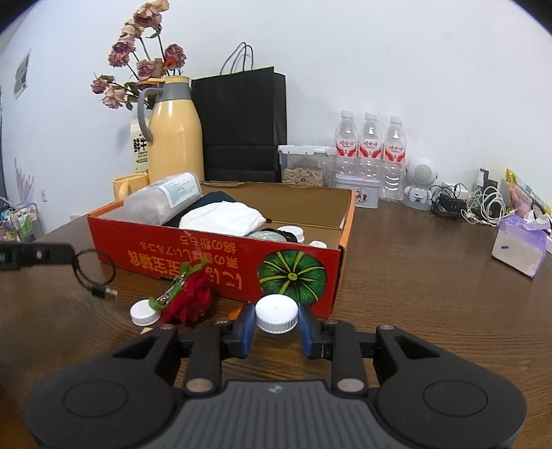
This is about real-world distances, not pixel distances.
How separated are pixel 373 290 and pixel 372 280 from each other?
0.021 metres

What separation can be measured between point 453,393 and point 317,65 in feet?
2.428

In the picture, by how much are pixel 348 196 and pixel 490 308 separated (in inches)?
10.46

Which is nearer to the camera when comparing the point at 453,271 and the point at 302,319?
the point at 302,319

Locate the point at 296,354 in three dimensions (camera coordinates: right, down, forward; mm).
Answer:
(15, 81, 185)

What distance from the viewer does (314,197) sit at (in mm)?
406

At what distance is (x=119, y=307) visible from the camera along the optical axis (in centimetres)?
22.4

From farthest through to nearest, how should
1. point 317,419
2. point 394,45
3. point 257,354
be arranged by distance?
point 394,45, point 257,354, point 317,419

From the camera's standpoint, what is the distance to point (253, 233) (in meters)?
0.269

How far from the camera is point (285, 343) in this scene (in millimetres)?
196

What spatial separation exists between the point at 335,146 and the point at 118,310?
1.915 ft

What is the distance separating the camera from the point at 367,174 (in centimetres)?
59.6

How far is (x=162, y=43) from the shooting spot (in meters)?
0.614

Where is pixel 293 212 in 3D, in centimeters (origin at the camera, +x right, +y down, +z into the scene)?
(2.8, -6.2, 42.7)

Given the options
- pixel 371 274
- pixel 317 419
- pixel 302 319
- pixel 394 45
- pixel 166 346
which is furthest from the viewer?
pixel 394 45

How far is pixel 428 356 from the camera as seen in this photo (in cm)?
6.8

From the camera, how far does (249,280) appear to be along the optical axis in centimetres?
22.7

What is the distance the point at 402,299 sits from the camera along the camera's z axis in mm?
246

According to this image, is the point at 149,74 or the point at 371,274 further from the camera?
the point at 149,74

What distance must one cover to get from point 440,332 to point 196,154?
577mm

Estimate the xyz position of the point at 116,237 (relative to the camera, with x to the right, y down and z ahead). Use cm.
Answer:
(-19.3, -1.4, 26.6)

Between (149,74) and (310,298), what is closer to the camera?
(310,298)

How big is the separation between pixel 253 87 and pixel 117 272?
50.6 cm
